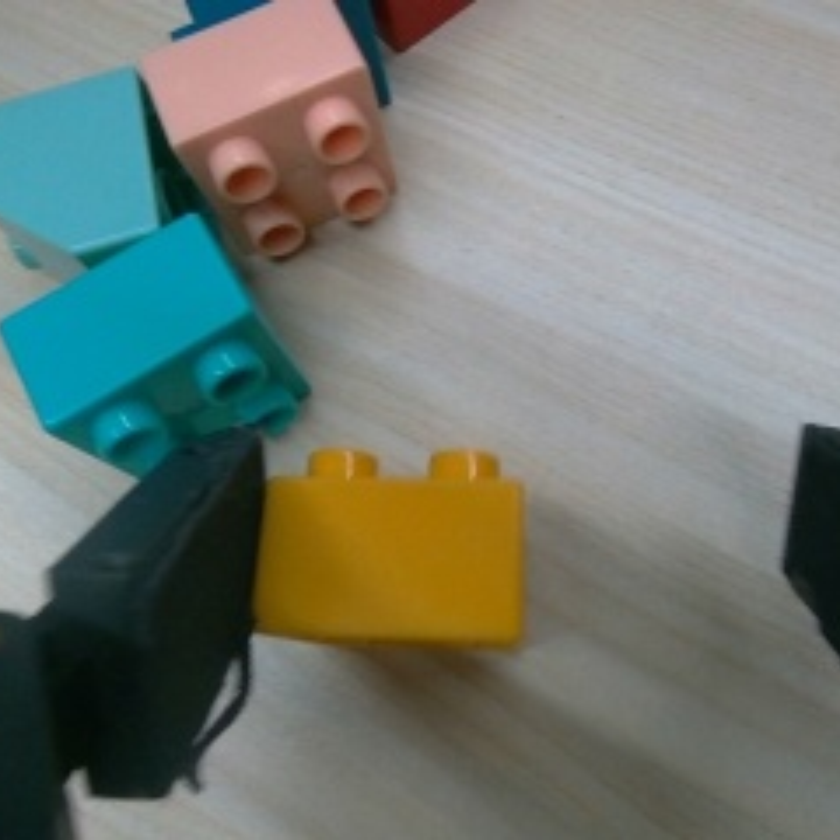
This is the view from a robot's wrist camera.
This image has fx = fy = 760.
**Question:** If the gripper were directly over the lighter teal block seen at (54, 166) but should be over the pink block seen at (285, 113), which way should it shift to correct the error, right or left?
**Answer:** right

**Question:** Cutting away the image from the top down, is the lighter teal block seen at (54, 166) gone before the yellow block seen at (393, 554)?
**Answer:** yes

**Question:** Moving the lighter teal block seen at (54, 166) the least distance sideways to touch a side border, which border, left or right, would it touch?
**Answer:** left

